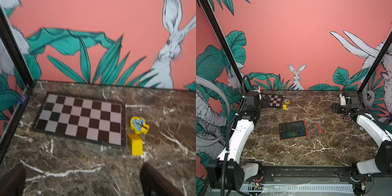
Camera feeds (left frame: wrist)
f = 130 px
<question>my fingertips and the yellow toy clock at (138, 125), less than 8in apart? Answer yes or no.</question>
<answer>No.</answer>
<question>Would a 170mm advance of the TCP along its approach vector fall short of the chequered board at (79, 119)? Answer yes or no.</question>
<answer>Yes.</answer>
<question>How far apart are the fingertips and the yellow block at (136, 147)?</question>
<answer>12.3in.</answer>
